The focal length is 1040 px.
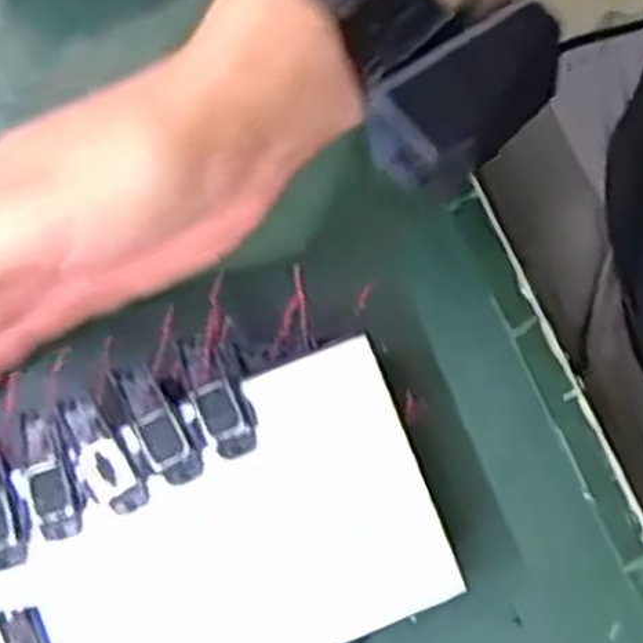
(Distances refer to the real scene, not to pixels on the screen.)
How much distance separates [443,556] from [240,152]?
0.127 m

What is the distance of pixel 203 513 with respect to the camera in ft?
1.005

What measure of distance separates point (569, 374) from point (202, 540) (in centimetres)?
12.8

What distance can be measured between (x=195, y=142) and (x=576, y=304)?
0.266 metres

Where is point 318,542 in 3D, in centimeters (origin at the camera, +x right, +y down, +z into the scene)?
(-0.1, 6.4, 30.1)

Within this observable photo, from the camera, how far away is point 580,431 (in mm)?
332

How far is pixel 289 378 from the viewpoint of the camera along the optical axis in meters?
0.313

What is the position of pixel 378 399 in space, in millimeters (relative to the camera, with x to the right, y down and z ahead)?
(17, 23, 311)

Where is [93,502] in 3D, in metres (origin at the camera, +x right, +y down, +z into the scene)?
(-0.065, 0.053, 0.311)

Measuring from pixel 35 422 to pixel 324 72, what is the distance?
0.133m

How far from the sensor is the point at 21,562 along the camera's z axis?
309 millimetres

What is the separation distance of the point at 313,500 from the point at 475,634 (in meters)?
0.071

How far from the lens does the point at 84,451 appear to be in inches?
12.26

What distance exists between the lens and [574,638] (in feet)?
1.037

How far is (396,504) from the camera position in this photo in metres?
0.303

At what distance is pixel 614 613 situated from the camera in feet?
1.034

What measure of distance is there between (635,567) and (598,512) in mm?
21

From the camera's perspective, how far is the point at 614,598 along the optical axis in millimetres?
316
